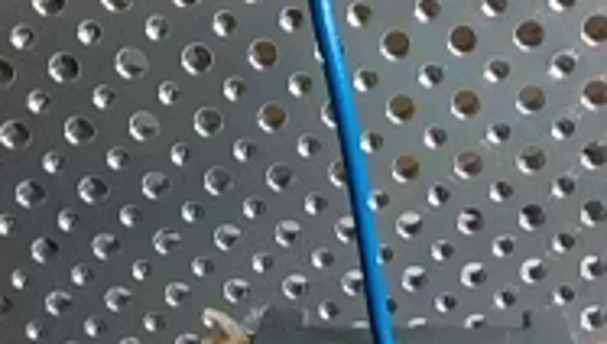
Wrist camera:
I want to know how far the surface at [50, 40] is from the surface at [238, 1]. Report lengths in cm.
~5.6 cm
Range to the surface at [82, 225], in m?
Around 0.316 m.
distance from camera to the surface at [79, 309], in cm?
Maybe 32.8 cm.
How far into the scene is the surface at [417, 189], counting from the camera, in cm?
It's about 30.0 cm away.
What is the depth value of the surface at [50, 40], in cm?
Around 29.5 cm.
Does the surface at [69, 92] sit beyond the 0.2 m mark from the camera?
yep
